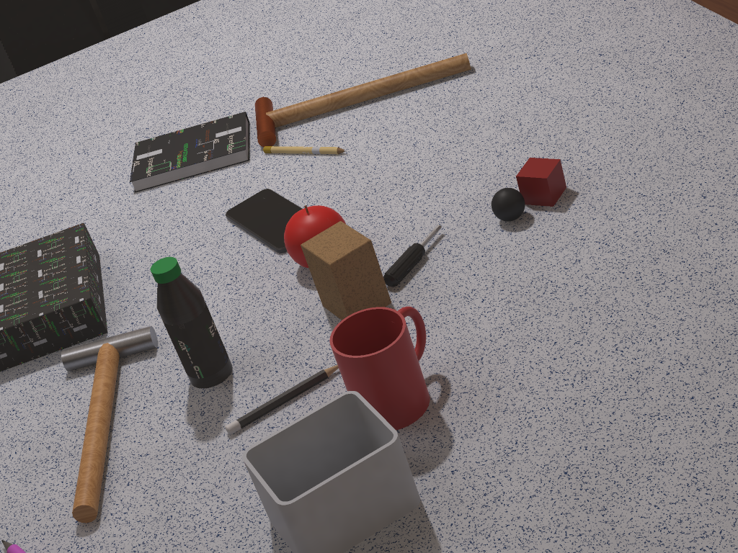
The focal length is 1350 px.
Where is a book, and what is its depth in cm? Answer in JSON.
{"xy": [190, 152], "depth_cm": 192.5}
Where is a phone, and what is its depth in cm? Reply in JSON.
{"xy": [264, 217], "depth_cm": 174.3}
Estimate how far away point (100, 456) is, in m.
1.416
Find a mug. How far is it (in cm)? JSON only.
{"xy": [386, 368], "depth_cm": 130.9}
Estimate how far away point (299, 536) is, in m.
1.205
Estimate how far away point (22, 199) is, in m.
1.990
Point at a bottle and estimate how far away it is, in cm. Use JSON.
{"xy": [190, 325], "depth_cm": 144.6}
